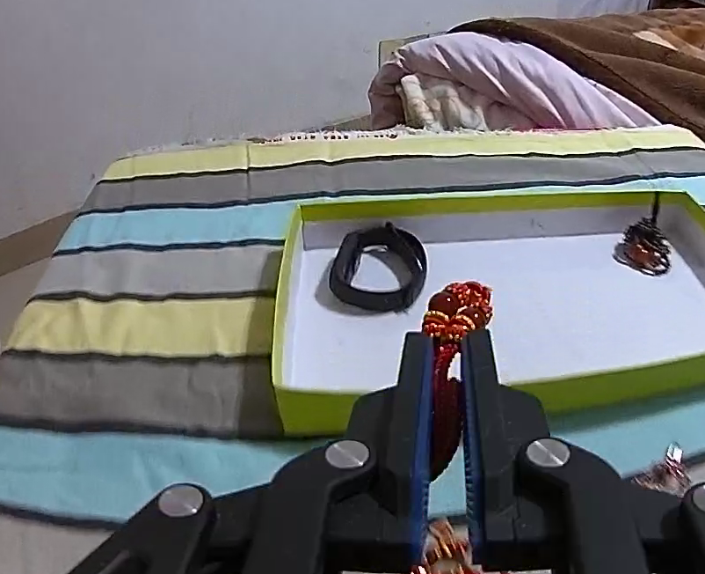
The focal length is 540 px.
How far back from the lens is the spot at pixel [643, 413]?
about 235 mm
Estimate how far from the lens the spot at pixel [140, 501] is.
about 217 mm
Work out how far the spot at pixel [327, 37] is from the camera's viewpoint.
about 1304 mm
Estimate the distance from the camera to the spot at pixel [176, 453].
about 236 mm
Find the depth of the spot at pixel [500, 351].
about 276 mm
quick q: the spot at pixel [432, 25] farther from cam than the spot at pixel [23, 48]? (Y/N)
Y
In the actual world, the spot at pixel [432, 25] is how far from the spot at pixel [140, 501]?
about 1539 mm
